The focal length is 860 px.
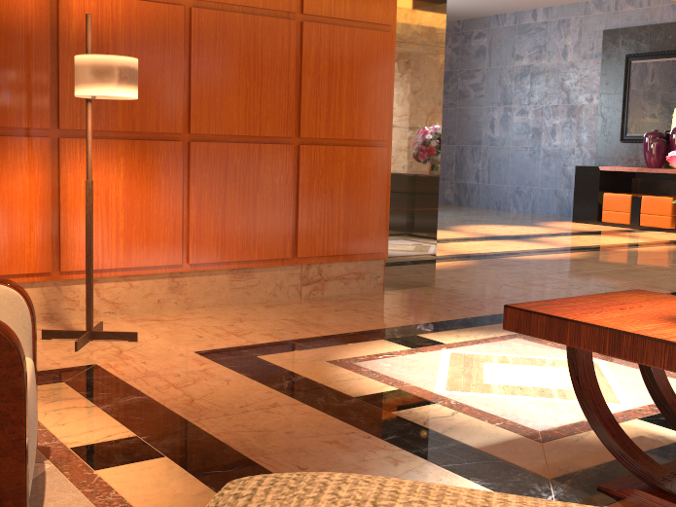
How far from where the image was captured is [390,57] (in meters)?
6.05

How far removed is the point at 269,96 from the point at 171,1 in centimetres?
86

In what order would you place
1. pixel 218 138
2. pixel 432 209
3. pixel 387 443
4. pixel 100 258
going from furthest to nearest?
pixel 432 209
pixel 218 138
pixel 100 258
pixel 387 443

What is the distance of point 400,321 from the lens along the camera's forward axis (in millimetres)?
5212

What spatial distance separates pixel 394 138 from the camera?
6.21 metres

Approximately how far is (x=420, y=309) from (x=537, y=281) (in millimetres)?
1766

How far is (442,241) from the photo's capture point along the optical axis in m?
9.85

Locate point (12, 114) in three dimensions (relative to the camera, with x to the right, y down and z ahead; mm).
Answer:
(-1751, -747, 4594)

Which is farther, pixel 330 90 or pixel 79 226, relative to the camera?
pixel 330 90

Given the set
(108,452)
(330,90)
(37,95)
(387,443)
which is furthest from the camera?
(330,90)

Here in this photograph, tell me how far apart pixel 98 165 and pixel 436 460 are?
2.89m

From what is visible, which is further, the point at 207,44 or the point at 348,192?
the point at 348,192

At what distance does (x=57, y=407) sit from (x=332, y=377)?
3.95 ft

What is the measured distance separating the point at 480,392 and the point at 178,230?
91.3 inches

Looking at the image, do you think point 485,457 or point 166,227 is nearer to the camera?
point 485,457

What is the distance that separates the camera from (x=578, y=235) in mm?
11178

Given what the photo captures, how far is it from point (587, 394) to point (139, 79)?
130 inches

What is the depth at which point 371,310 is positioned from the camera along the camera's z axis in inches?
218

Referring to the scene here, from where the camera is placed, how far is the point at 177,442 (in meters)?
2.99

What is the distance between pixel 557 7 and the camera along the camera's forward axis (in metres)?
14.3

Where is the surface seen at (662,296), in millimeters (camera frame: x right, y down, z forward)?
(1162, 153, 3106)

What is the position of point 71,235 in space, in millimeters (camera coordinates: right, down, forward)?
(-1512, -99, 4863)

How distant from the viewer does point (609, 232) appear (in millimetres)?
11732
